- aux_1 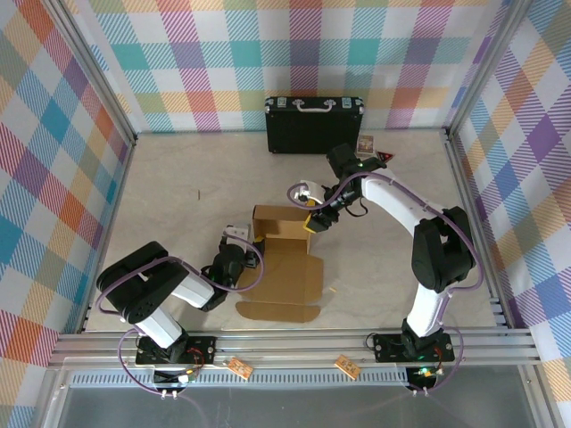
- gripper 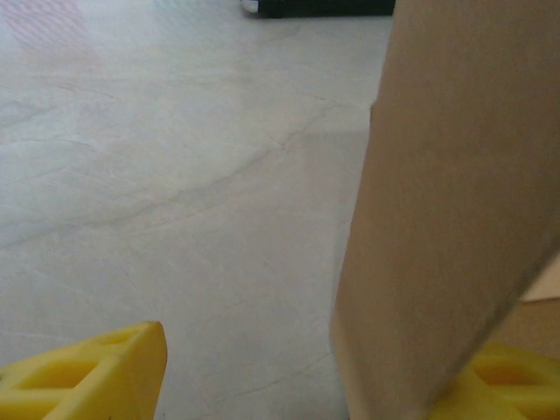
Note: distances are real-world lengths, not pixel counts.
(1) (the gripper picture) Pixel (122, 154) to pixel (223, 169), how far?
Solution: ~0.063 m
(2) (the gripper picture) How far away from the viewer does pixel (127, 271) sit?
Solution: ~0.153 m
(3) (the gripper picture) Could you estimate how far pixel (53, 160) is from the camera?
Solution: ~0.200 m
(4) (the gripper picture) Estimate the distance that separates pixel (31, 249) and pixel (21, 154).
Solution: ~0.077 m
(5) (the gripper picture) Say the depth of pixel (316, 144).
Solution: ~0.221 m
